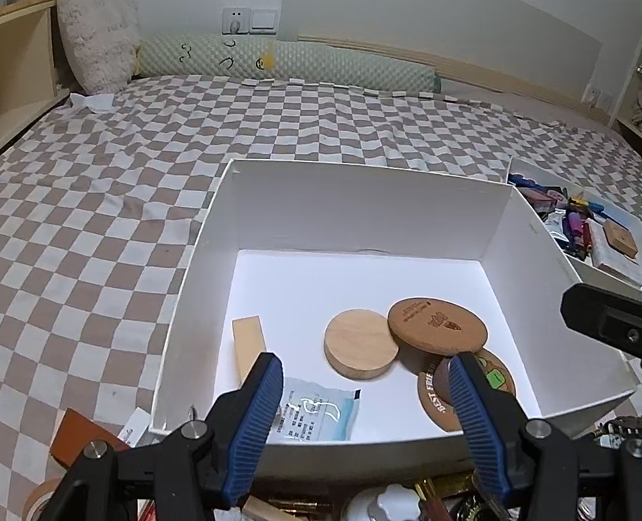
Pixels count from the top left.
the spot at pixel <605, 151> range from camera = 851mm
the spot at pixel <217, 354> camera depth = 301mm
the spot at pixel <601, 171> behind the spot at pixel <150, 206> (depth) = 292mm
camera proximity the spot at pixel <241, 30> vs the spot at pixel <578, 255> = The spot at pixel <578, 255>
